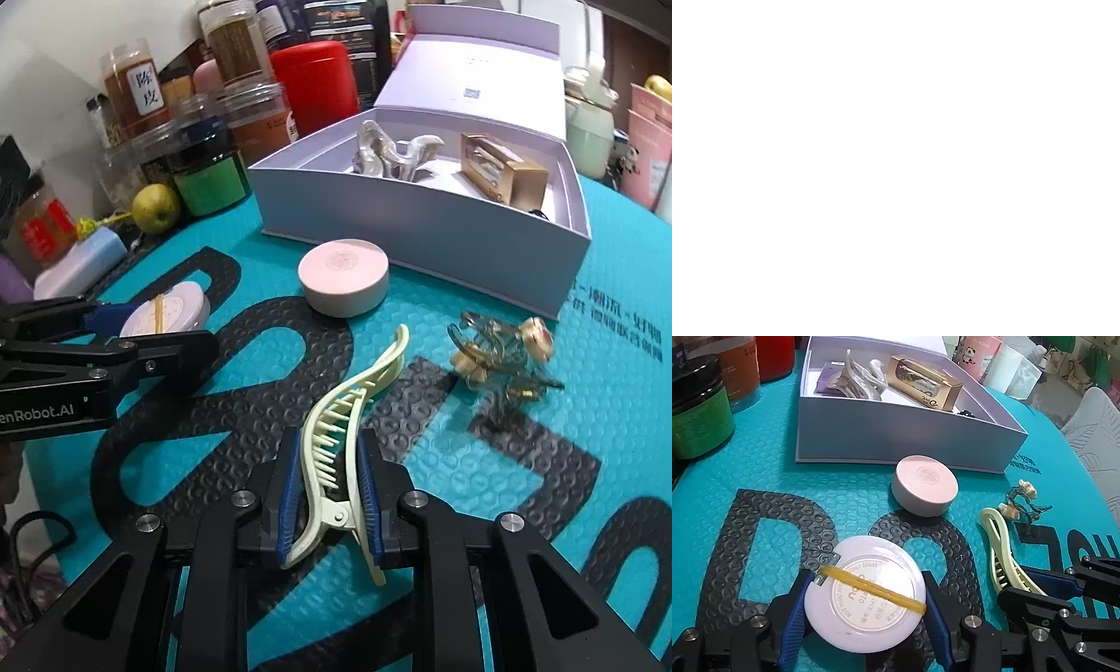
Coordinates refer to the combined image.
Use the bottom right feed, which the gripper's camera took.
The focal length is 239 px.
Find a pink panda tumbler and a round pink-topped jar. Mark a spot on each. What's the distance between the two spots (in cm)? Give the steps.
Pink panda tumbler: at (979, 346), depth ≈ 37.9 cm
Round pink-topped jar: at (925, 485), depth ≈ 16.6 cm
Gap across the image ≈ 39.9 cm
Depth gap = 37.9 - 16.6 = 21.3 cm
Straight-line distance = sqrt(gap across the image^2 + depth gap^2) = sqrt(39.9^2 + 21.3^2) = 45.2 cm
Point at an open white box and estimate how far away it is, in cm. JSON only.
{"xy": [903, 436], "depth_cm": 18.2}
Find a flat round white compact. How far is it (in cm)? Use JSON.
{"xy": [864, 596], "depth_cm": 9.7}
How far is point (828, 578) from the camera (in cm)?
10.0
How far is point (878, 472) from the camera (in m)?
0.197
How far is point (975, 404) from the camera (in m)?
0.270
